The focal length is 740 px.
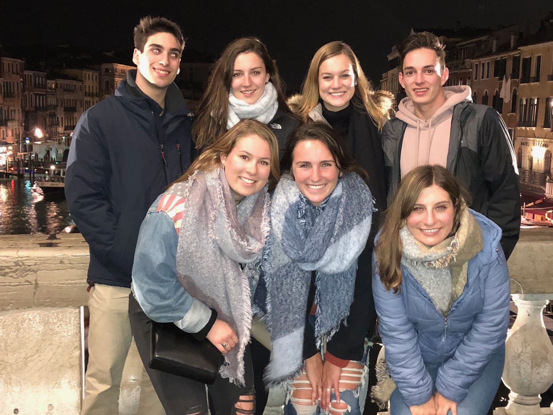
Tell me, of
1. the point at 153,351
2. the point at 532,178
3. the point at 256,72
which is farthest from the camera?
the point at 532,178

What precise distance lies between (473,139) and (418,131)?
0.24 m

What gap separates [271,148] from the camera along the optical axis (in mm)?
2949

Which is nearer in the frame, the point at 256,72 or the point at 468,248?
the point at 468,248

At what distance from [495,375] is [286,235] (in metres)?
1.00

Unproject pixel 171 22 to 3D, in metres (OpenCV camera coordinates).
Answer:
(-0.48, -0.83, 3.41)

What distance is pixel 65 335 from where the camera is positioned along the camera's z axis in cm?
334

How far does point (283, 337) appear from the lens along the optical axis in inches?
116

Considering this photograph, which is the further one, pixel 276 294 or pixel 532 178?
pixel 532 178

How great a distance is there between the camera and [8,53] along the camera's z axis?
7600cm

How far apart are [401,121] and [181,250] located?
47.7 inches

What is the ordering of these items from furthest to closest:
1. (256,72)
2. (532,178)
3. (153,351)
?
(532,178), (256,72), (153,351)

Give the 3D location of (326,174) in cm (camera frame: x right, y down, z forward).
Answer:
(20, -13, 294)

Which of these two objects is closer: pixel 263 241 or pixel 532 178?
pixel 263 241

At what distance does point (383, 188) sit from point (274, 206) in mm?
623

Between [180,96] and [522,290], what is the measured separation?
1852 millimetres

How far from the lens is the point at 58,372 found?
334cm

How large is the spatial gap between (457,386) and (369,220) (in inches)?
28.7

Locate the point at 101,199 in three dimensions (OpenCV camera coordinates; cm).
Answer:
(-73, -3, 311)

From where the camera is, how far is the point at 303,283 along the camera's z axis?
2968 millimetres

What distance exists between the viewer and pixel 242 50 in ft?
10.8

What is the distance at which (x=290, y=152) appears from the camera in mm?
3050

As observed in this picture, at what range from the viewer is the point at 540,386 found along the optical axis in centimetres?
364
